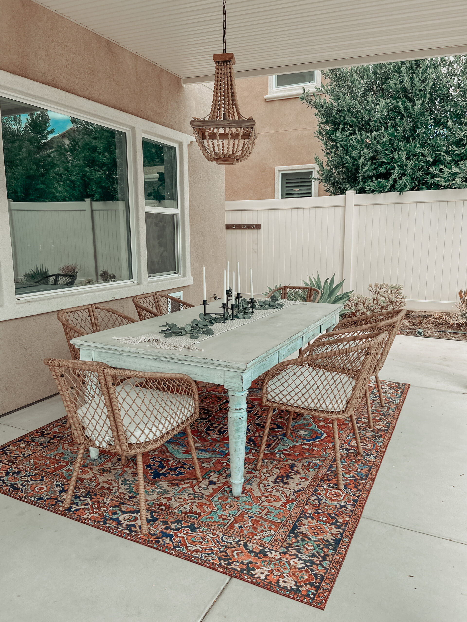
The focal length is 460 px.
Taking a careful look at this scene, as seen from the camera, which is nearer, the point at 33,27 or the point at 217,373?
the point at 217,373

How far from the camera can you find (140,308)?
3.87 metres

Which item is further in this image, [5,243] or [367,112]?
[367,112]

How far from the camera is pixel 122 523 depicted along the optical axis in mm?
2119

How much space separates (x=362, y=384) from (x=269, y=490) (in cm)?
74

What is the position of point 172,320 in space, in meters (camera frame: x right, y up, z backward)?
(-0.44, -0.07, -3.25)

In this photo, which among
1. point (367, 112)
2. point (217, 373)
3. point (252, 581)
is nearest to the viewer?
point (252, 581)

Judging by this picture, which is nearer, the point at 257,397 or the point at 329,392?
the point at 329,392

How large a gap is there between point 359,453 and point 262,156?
7.39 metres

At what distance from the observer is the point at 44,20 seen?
354cm

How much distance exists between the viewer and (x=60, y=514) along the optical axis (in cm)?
220

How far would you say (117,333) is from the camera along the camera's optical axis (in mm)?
2816

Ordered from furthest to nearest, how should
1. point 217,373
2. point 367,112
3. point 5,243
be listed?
point 367,112
point 5,243
point 217,373

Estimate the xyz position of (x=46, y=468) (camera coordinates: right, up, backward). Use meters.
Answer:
(-1.07, -0.90, -2.62)

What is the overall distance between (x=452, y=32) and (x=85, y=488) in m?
4.74

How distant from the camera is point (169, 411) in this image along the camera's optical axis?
2.27 meters

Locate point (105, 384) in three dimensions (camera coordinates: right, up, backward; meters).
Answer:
(-0.54, -0.31, -1.92)

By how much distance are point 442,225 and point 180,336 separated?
17.0ft

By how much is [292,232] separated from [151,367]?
17.7 feet

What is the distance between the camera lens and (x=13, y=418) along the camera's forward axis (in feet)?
11.2

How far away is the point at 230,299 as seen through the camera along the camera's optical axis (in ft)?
11.3

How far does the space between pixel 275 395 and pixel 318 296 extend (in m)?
2.10

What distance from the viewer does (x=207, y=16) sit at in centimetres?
373
